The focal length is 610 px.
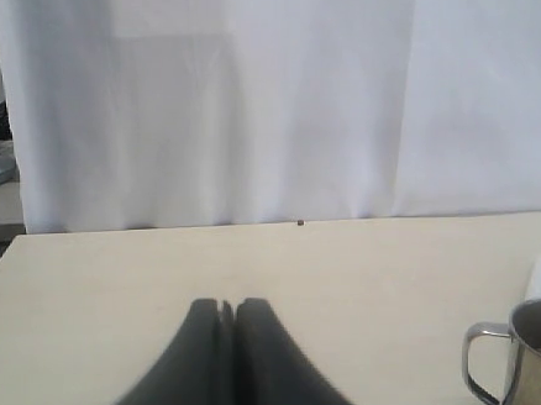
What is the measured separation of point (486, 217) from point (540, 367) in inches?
14.60

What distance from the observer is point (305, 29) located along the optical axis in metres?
0.600

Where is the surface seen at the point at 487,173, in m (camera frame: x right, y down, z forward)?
(0.236, -0.032, 0.683)

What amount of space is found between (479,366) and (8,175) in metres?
0.653

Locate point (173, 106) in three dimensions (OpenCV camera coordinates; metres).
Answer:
(-0.100, -0.098, 0.620)

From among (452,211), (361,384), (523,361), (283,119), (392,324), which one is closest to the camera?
(523,361)

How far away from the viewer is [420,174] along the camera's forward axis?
676 mm

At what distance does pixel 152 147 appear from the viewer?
0.637m

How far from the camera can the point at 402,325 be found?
0.501 metres

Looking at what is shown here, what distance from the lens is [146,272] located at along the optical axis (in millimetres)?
587

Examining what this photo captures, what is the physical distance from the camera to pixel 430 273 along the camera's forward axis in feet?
1.901

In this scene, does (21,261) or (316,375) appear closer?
(316,375)

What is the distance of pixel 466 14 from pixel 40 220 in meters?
0.492

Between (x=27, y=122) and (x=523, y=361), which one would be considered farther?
(x=27, y=122)

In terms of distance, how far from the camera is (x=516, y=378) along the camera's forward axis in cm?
36.0

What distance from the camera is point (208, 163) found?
0.651m

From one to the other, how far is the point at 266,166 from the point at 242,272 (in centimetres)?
13.1

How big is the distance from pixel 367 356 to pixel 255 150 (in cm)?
26.7

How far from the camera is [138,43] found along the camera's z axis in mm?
592

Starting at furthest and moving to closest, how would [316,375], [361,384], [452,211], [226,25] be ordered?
1. [452,211]
2. [226,25]
3. [361,384]
4. [316,375]

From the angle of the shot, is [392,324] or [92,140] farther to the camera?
[92,140]

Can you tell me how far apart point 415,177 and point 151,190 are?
29.0 cm

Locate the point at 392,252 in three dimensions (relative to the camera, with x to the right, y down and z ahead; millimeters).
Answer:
(122, 50, 619)
